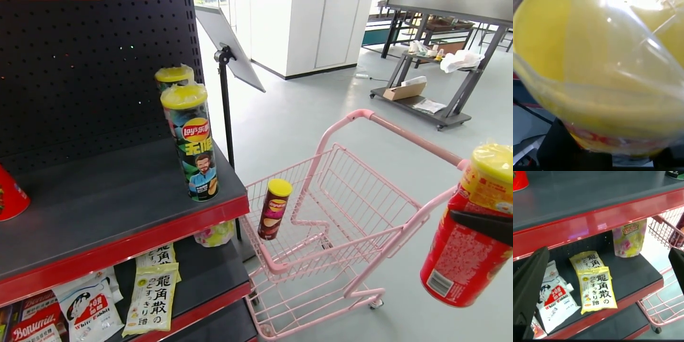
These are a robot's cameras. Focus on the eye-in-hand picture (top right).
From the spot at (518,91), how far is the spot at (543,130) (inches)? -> 13.7
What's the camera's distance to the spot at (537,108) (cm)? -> 116.8
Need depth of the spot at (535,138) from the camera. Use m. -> 0.943
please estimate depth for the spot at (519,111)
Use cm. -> 119.4
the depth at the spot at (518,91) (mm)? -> 1180
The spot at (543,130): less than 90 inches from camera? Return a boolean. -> True
